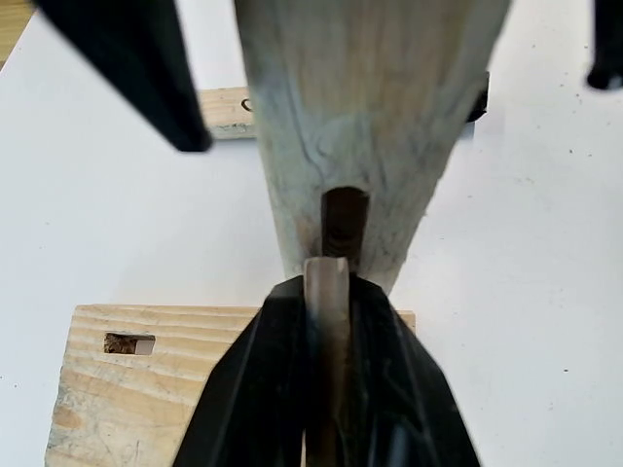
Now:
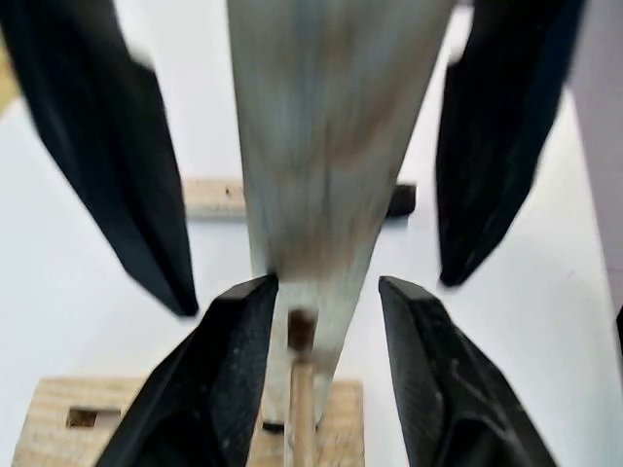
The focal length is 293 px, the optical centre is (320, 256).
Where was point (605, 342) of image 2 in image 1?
out of view
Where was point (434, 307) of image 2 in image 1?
on the gripper
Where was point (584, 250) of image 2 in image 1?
out of view
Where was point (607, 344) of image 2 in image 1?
out of view
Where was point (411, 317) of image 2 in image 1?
on the gripper
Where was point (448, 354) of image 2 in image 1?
on the gripper
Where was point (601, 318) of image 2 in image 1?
out of view
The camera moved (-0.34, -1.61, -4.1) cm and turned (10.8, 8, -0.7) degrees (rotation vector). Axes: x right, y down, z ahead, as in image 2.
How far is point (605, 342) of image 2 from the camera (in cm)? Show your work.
Same point in image 1: out of view, so can't triangulate
Depth ≈ 24.8 cm
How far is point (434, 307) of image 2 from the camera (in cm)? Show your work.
Same point in image 1: it moves with the camera, so can't triangulate
Depth ≈ 7.1 cm
